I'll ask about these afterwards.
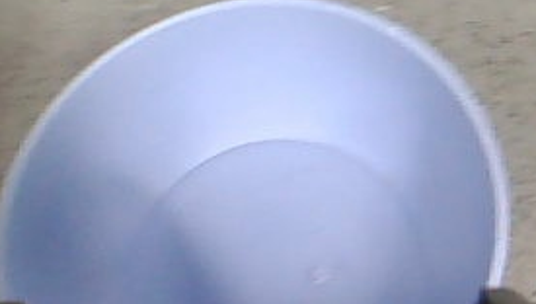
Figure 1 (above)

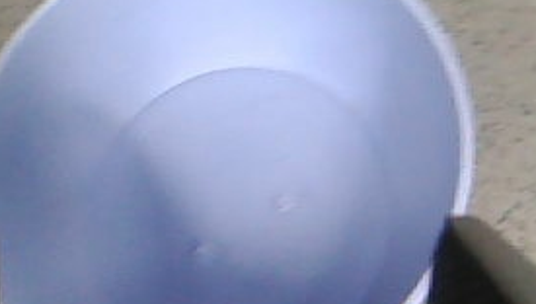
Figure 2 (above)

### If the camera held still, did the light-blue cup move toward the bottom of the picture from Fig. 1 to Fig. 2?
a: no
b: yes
a

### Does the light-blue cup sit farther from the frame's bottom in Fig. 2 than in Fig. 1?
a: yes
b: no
a

